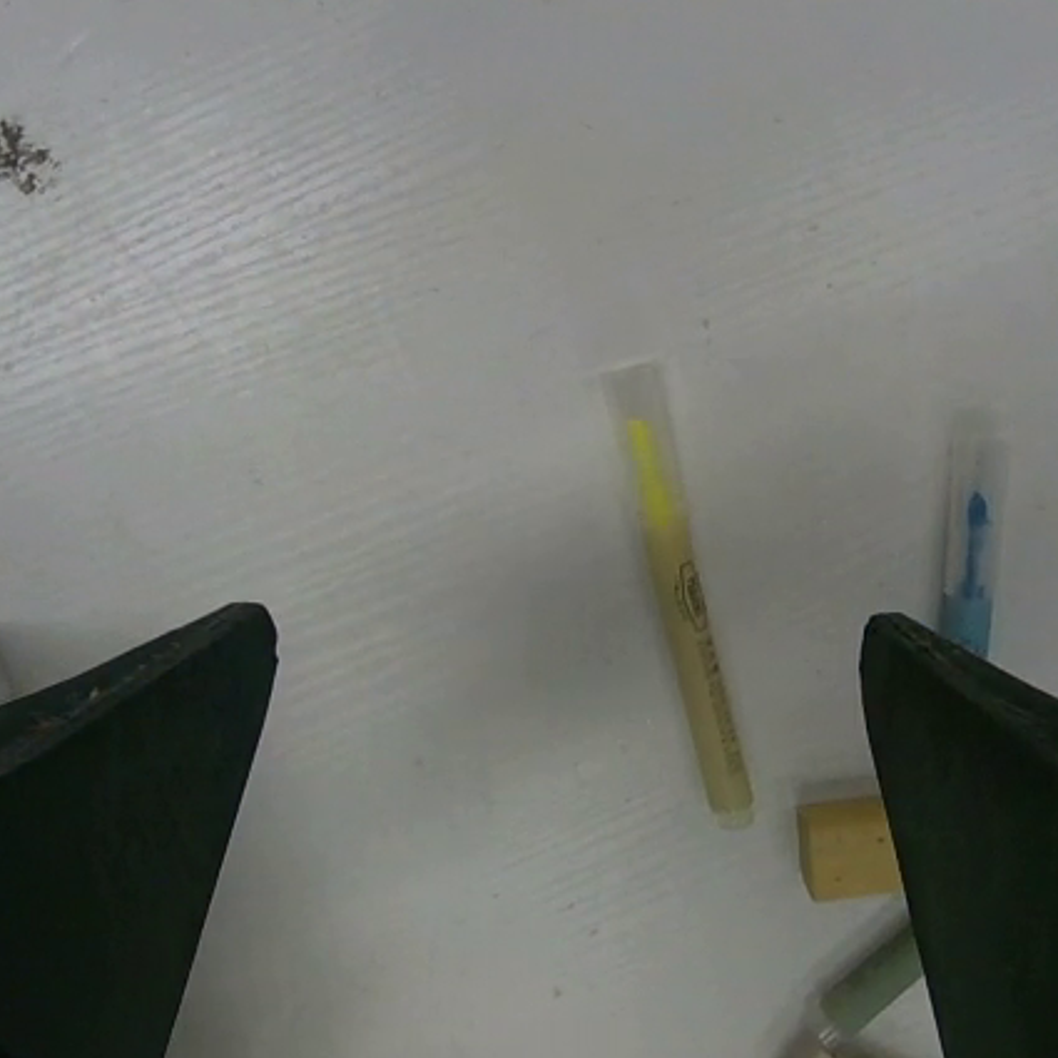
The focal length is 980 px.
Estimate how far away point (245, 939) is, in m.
0.25
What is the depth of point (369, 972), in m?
0.25
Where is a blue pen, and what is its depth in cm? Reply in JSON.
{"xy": [974, 449], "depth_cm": 23.9}
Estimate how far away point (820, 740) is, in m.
0.25
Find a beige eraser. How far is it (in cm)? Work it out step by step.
Position in the image: (847, 850)
Opposite edges: (840, 802), (854, 896)
Apparent size = sqrt((854 - 840)^2 + (896 - 802)^2) = 95 px
Real size: about 2.4 cm
Depth = focal length * real size / apparent size = 980 * 2.4 / 95 = 24.8 cm
